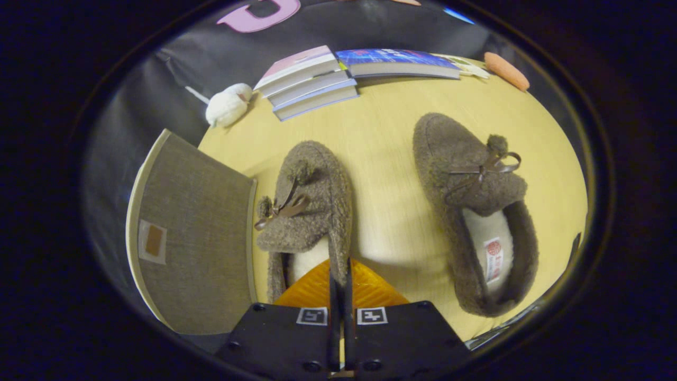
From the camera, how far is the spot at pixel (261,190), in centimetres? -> 25.7
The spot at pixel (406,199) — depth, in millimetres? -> 188
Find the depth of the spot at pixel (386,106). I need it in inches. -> 9.9
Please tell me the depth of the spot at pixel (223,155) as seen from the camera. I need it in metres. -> 0.342
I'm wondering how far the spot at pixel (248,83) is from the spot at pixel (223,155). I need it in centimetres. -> 50.9
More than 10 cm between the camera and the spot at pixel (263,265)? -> Yes.
